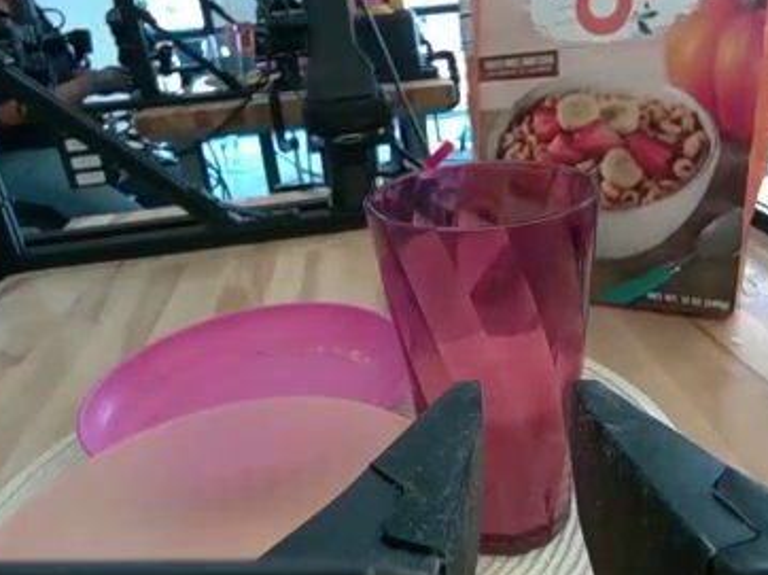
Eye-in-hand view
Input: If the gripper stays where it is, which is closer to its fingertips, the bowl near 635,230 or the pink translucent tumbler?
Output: pink translucent tumbler
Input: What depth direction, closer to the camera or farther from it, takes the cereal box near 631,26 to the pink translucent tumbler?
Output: closer
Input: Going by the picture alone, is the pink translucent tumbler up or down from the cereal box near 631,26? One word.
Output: down
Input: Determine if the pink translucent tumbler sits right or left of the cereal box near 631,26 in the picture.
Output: left
